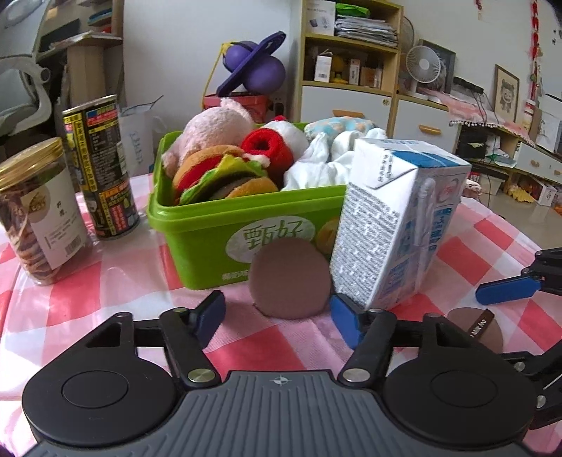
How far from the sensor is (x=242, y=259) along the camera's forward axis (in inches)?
6.61

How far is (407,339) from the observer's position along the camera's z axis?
8.8 cm

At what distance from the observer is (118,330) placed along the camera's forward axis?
3.23 inches

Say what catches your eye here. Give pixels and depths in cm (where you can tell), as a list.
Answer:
- green bin (211,232): 14.6 cm
- pink plush (214,130): 18.9 cm
- plush burger (221,176): 15.8 cm
- dark can (102,169): 18.2 cm
- red sock (267,148): 19.9 cm
- cookie jar (39,211)

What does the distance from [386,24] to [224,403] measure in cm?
112.9

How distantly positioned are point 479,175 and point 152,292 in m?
1.525

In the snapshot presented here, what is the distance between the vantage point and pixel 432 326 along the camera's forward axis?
0.082 m

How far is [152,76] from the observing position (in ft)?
3.111

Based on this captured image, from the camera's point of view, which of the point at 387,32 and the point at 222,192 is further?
the point at 387,32

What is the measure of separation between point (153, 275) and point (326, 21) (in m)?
0.989

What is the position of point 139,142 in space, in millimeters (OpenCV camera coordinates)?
(-538, -365, 853)

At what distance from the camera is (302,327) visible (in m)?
0.151

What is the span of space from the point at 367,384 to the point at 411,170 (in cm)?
8.3

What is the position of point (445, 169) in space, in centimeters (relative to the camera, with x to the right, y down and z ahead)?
(8.0, -3.3, 10.6)

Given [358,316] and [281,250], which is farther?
[281,250]

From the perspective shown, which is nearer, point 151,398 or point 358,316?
point 151,398

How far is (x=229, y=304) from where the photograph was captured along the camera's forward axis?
0.539ft

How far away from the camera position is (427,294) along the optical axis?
17.6 centimetres
